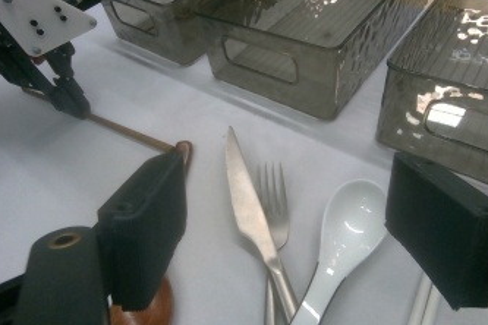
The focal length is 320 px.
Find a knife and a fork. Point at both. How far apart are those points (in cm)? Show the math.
Knife: at (249, 217), depth ≈ 22.2 cm
Fork: at (271, 188), depth ≈ 25.3 cm
Difference in the image plane ≈ 2.4 cm
Depth difference = 25.3 - 22.2 = 3.1 cm
Straight-line distance = sqrt(difference in the image plane^2 + depth difference^2) = sqrt(2.4^2 + 3.1^2) = 3.9 cm
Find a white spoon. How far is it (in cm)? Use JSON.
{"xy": [353, 233], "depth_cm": 20.6}
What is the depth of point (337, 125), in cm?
28.7
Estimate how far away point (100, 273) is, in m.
0.057
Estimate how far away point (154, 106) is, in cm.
33.9
